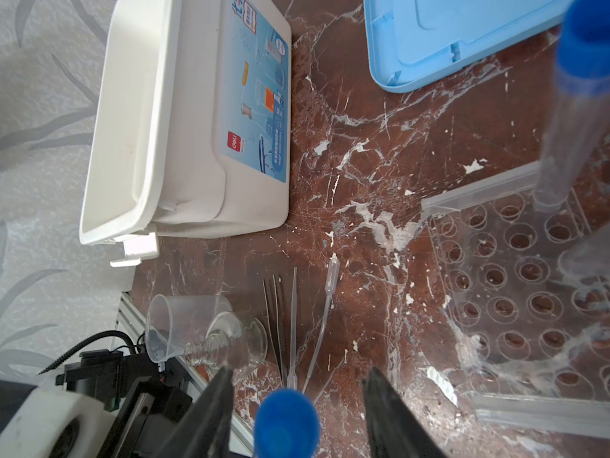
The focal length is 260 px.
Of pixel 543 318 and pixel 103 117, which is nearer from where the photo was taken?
pixel 543 318

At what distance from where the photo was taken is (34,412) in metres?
0.10

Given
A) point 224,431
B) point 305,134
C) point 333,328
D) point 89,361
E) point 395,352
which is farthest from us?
point 89,361

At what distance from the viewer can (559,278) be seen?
0.550 ft

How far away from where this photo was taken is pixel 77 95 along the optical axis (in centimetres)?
57.9

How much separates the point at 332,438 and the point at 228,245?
0.886 ft

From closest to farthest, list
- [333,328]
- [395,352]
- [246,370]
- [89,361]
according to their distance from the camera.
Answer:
[395,352] → [333,328] → [246,370] → [89,361]

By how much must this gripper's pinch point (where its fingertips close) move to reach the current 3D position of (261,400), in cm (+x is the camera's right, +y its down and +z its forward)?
(-4.9, 14.6, 21.9)

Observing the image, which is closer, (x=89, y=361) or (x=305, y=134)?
(x=305, y=134)

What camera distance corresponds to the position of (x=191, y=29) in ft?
0.72

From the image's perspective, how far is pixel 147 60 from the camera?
389 millimetres

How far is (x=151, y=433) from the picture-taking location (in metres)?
0.15

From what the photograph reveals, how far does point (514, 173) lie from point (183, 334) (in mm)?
349

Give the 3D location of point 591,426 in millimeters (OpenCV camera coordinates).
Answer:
(163, 105, 152)

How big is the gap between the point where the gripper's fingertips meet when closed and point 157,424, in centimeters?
12.9

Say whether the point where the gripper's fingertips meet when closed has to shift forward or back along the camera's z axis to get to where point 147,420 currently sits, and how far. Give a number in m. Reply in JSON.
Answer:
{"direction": "forward", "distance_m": 0.066}

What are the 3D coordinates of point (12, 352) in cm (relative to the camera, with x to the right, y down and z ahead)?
(-65.8, 26.0, 54.9)

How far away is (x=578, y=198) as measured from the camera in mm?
169

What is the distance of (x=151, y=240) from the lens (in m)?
0.24

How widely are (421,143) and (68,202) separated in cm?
75.6

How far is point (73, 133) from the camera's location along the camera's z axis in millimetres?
582

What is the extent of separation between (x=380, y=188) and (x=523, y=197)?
0.346 feet

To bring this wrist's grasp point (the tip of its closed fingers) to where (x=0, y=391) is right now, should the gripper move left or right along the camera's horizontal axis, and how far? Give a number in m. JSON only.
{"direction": "left", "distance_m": 0.120}

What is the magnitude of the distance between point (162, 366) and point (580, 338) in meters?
0.54

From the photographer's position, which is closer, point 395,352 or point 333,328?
point 395,352

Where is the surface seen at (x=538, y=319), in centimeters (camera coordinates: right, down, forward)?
(14.9, 5.5, 17.1)

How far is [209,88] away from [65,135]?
58.2 cm
